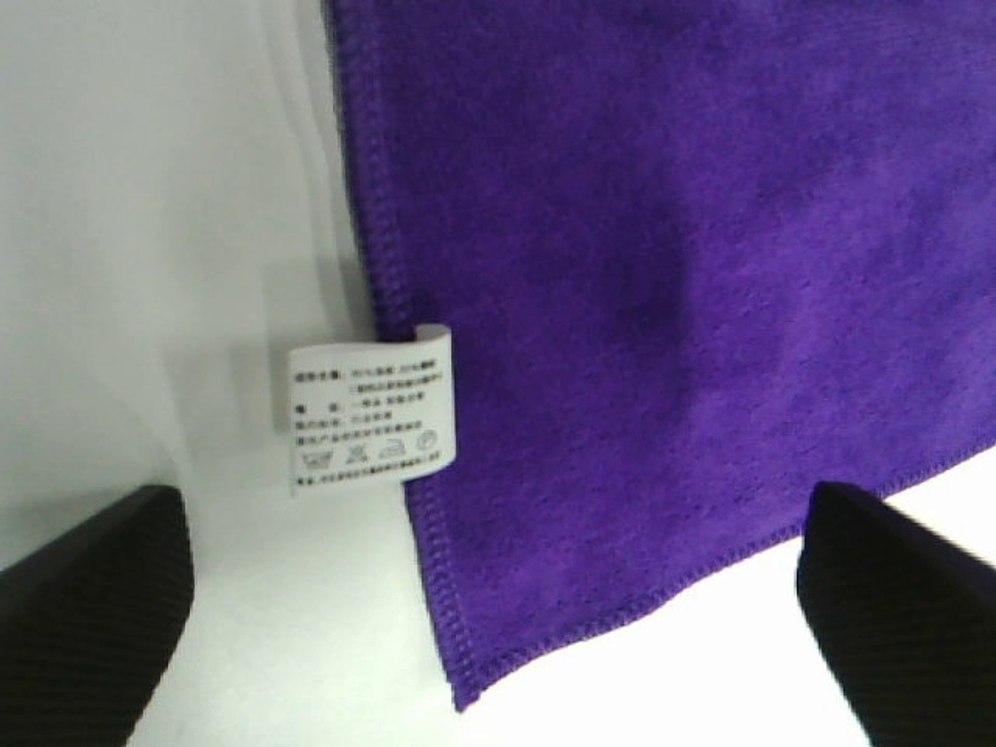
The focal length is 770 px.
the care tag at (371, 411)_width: 27mm
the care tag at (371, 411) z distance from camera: 119mm
